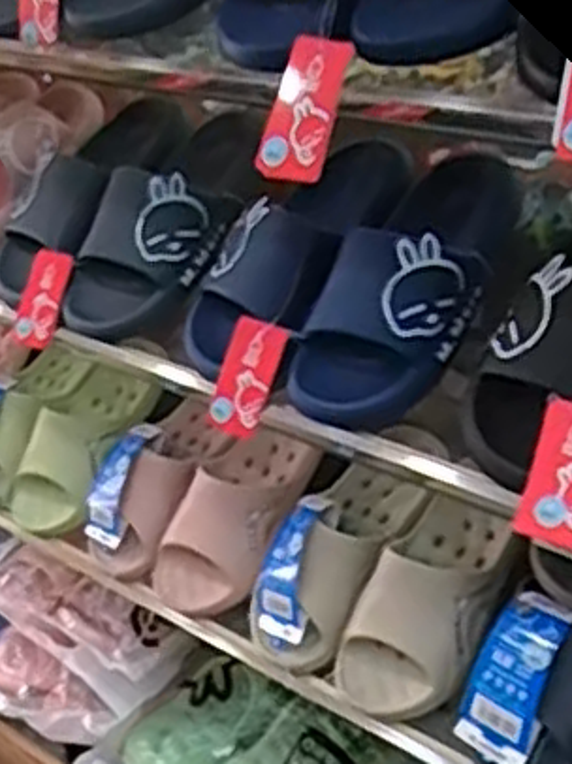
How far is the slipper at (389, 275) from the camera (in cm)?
82.9
